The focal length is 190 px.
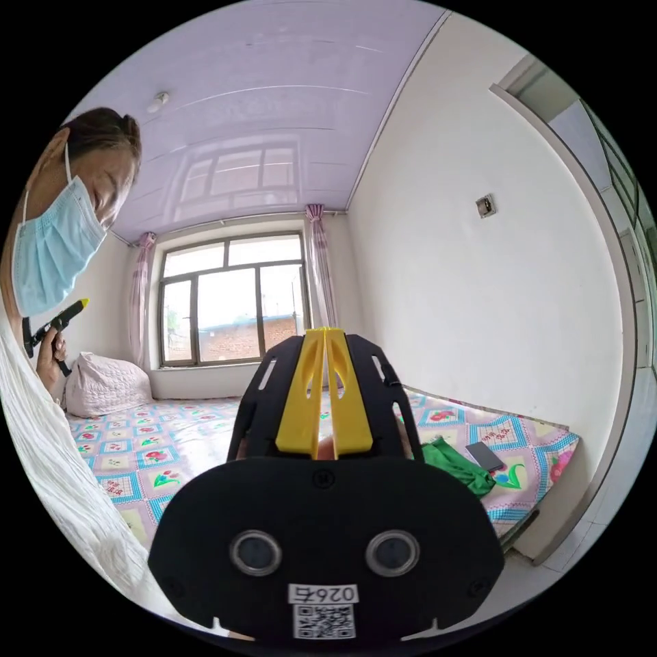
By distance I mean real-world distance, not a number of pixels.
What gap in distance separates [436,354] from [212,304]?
2789 mm

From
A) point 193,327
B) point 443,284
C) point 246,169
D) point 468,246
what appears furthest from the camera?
point 193,327

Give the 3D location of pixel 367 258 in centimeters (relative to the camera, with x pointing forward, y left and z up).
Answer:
(215.2, -43.1, 90.5)

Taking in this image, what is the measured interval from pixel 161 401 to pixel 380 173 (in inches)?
144.49

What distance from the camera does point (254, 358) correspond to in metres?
2.51

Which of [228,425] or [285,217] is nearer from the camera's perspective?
[228,425]

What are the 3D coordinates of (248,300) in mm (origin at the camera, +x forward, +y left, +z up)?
(2576, 1145, 502)

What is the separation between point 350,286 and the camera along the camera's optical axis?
2.55 metres

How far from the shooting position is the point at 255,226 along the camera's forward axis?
2482mm

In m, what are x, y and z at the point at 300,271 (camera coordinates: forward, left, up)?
(2.698, 0.425, 0.927)

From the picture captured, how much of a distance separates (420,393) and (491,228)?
1339mm

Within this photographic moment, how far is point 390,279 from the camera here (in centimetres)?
176.1

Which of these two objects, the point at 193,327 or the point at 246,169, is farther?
the point at 193,327

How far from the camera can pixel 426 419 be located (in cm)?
106.8

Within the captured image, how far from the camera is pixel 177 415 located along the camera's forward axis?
58.32 inches

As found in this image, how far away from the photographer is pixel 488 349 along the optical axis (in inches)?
33.26

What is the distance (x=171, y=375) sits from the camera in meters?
2.07

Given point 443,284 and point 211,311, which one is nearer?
point 443,284

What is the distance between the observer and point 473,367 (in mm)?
959

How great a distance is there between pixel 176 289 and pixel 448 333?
342.4 centimetres

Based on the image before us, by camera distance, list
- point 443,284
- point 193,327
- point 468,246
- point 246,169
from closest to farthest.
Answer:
point 468,246 < point 443,284 < point 246,169 < point 193,327

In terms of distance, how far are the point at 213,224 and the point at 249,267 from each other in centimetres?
90.2

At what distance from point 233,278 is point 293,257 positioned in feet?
3.07
